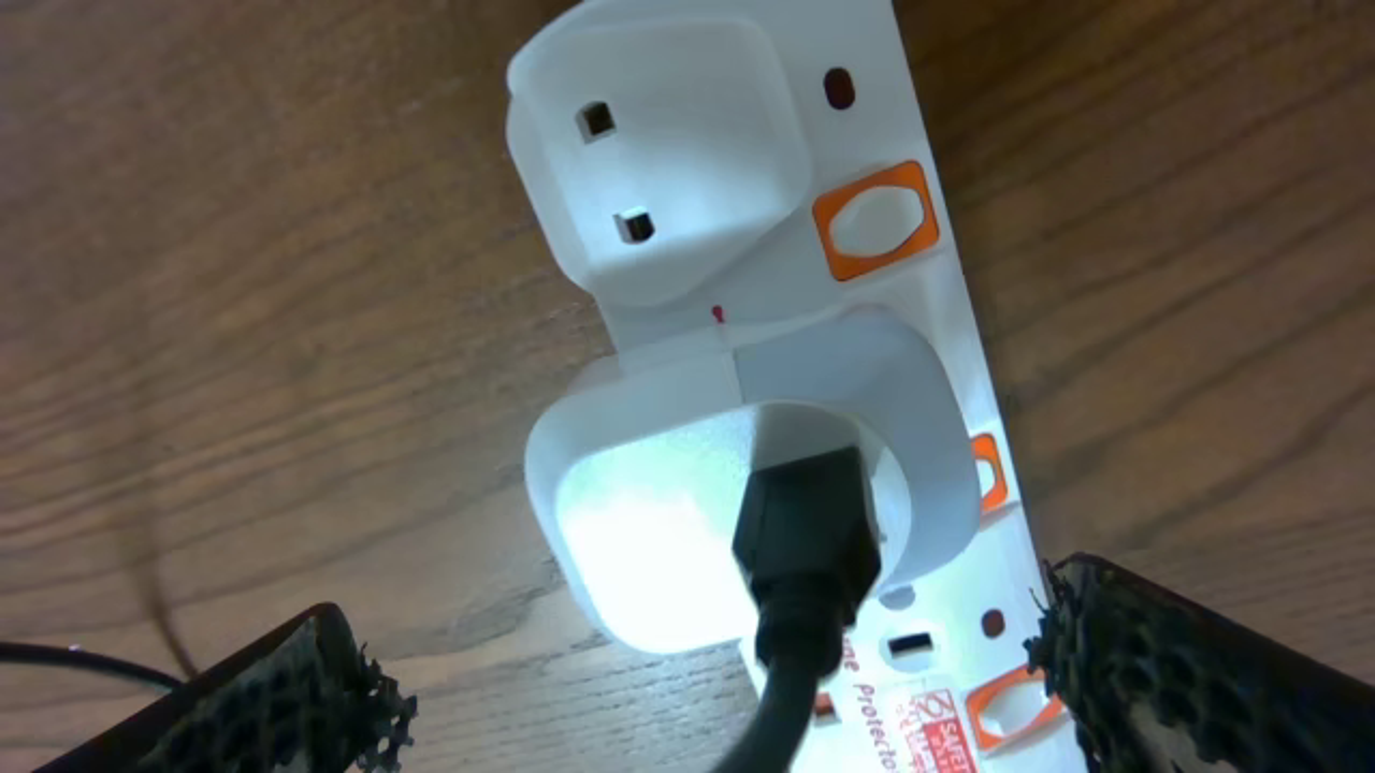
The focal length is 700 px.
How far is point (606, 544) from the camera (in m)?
0.115
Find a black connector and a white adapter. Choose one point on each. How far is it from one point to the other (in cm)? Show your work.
Black connector: at (804, 546), depth ≈ 7.7 cm
White adapter: at (718, 132), depth ≈ 11.7 cm
Offset in the image plane ≈ 6.1 cm
Depth offset = 11.7 - 7.7 = 4.0 cm
Distance = √(offset in the image plane² + depth offset²) = √(6.1² + 4.0²) = 7.3 cm
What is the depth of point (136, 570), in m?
0.198
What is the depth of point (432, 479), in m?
0.180
